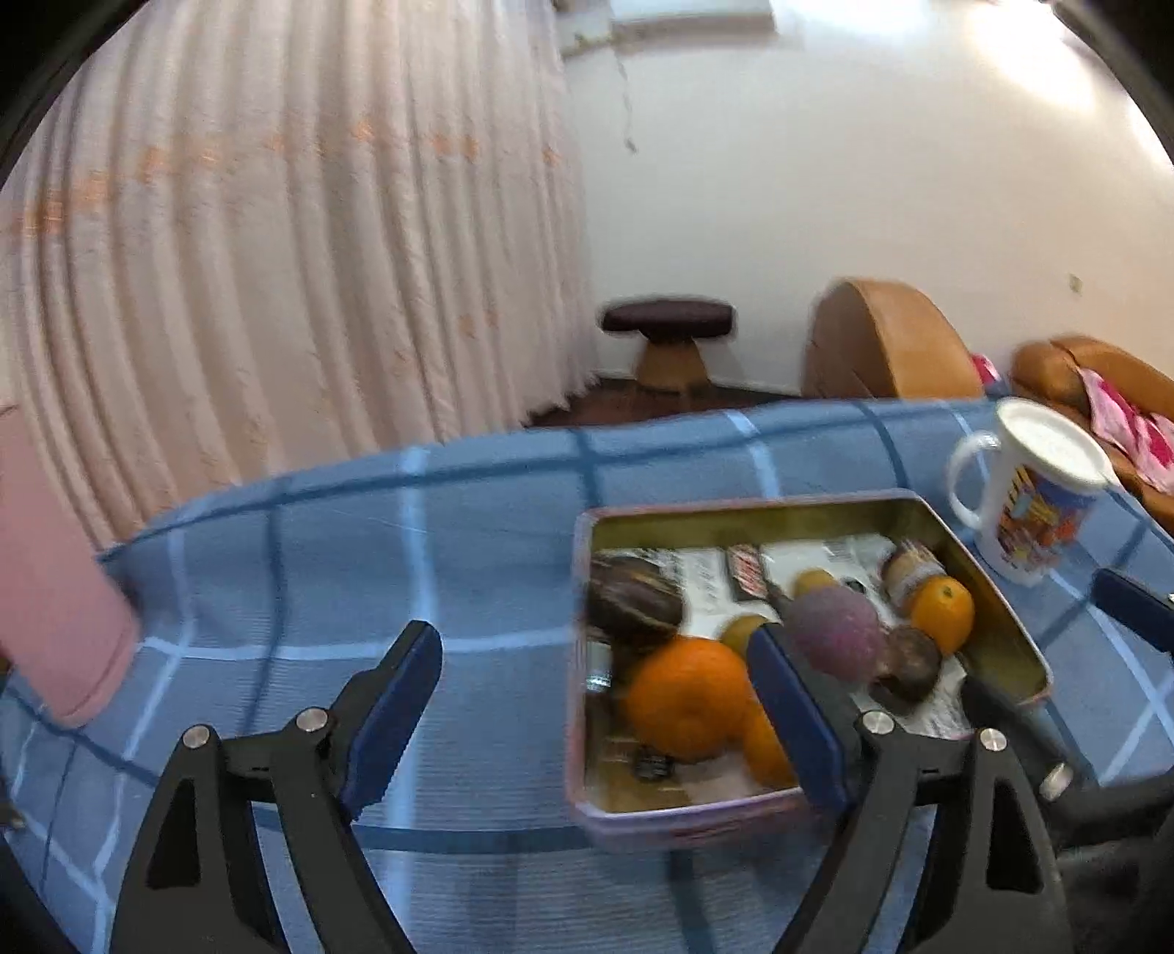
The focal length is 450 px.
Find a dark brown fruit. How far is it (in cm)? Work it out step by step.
Location: (633, 601)
Endpoints: (587, 595), (683, 612)
Apparent size = sqrt((683 - 587)**2 + (612 - 595)**2) = 97 px
Physical size ~ 3.6 cm
Distance = focal length * physical size / apparent size = 450 * 3.6 / 97 = 16.7 cm
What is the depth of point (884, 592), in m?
0.215
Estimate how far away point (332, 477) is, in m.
0.259
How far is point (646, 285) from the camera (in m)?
2.244
